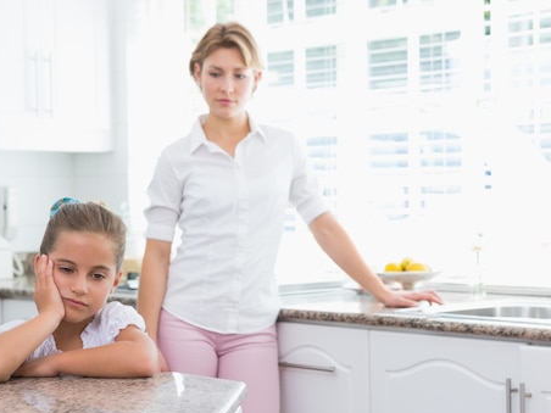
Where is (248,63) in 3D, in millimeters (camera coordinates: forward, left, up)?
(2761, 73, 383)

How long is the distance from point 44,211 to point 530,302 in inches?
88.1

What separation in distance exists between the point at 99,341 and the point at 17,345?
0.20m

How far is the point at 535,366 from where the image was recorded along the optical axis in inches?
92.4

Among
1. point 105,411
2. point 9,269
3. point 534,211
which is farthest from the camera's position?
point 9,269

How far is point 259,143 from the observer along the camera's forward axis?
2.84 metres

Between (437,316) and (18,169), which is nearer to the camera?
(437,316)

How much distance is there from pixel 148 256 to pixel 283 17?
1411 mm

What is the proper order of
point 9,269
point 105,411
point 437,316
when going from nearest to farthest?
point 105,411, point 437,316, point 9,269

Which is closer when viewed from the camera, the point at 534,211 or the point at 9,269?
the point at 534,211

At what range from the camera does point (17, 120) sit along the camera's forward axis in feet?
12.5

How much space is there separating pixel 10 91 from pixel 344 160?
4.09ft

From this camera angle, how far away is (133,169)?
422 centimetres

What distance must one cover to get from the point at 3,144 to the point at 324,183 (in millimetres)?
1178

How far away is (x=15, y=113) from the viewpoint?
149 inches

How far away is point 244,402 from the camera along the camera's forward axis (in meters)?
2.75

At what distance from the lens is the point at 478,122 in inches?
131

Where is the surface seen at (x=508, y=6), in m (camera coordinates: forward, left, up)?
(3.26, -0.74, 0.64)

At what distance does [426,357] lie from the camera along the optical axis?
2.59m

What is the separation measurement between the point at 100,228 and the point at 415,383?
118cm

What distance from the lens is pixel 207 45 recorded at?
2.78 metres

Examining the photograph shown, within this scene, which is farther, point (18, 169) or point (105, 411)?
point (18, 169)

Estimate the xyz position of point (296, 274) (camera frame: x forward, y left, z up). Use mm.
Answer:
(3761, -78, -250)
